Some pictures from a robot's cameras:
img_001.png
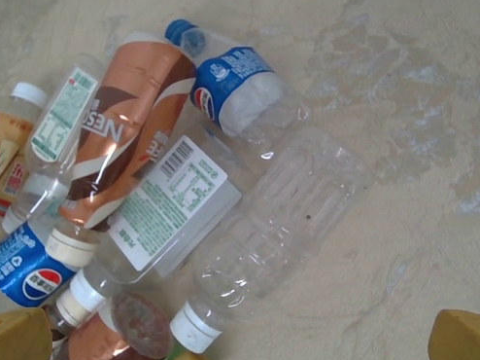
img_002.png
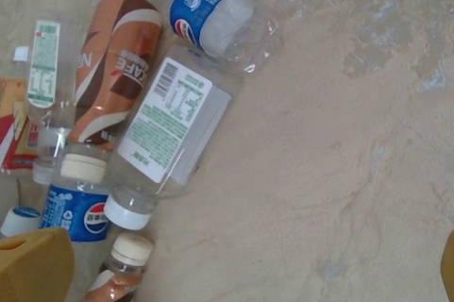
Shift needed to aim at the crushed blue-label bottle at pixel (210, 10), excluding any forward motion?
3.9 cm left; 1.2 cm up
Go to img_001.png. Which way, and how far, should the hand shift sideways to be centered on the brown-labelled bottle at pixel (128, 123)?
7.3 cm left
